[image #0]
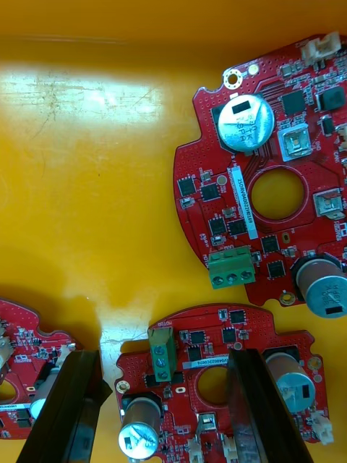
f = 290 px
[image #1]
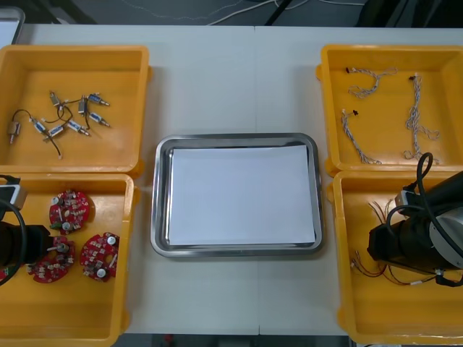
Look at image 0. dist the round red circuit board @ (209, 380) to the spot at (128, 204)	8.6cm
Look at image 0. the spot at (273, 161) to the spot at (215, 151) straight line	2.0cm
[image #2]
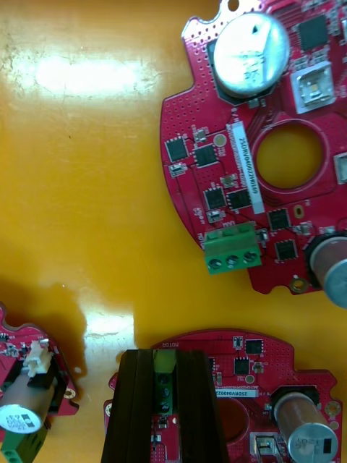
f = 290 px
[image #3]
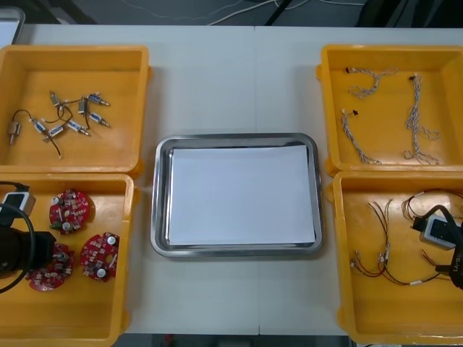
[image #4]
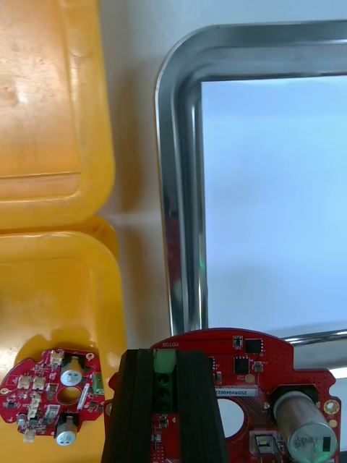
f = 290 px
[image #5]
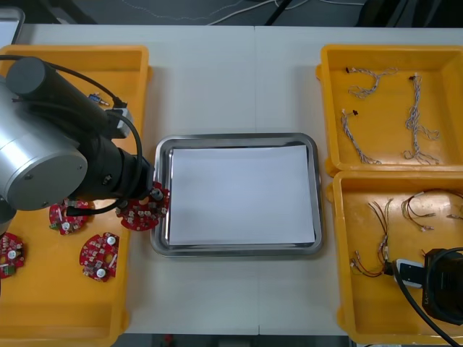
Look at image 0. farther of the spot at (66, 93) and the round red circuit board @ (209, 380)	The round red circuit board @ (209, 380)
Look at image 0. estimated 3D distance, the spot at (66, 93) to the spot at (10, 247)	6.6cm
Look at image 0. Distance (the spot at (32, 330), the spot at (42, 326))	0.8cm
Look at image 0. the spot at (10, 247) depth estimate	11.8cm
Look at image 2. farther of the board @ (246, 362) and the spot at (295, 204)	The board @ (246, 362)
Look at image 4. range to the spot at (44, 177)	19.2cm
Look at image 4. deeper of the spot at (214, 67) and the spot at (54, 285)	The spot at (54, 285)
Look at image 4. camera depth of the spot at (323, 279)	24.0cm
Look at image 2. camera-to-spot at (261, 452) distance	11.1cm
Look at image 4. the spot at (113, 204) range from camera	20.7cm
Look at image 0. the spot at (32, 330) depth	11.3cm
